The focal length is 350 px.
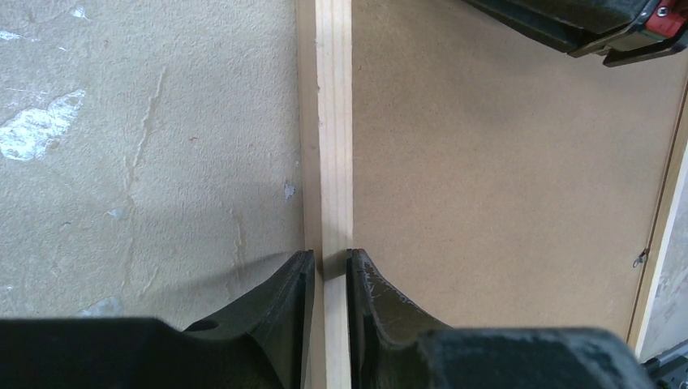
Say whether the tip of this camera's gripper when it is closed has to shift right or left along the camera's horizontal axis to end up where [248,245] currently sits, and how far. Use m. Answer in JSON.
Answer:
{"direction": "left", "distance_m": 0.035}

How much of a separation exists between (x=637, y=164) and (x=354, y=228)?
25.5 centimetres

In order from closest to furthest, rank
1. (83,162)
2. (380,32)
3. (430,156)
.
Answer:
(83,162) < (380,32) < (430,156)

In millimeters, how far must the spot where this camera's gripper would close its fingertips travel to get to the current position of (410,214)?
53

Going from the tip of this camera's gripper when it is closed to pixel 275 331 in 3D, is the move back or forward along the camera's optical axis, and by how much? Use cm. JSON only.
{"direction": "back", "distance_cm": 7.5}

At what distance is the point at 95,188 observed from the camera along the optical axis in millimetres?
119

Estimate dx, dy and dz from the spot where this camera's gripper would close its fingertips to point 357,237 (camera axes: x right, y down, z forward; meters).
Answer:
(0.012, -0.006, 0.020)

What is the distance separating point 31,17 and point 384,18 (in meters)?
0.121

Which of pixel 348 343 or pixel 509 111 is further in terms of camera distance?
pixel 509 111

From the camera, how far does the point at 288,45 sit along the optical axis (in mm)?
138

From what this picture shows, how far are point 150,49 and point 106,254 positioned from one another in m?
0.074

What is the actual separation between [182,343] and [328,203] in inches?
4.10

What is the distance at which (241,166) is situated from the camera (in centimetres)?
14.0

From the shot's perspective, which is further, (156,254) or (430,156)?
(430,156)

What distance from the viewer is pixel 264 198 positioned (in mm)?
148

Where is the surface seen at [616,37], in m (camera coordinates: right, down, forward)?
(0.082, -0.049, 0.106)

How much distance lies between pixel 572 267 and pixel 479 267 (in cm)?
10.8

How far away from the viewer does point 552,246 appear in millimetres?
248

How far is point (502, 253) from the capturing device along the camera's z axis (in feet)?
0.731

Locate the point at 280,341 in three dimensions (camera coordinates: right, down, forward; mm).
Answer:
(-15, 32, 77)

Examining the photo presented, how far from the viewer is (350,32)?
13.3 centimetres

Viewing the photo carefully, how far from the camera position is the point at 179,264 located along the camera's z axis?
5.42 inches

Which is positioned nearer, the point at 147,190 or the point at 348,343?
the point at 147,190

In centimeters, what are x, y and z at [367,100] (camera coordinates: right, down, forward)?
(0.8, -4.3, 15.3)

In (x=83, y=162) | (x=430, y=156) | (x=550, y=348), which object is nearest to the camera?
(x=550, y=348)

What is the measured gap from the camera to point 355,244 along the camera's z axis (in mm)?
169

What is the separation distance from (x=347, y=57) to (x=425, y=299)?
0.137 m
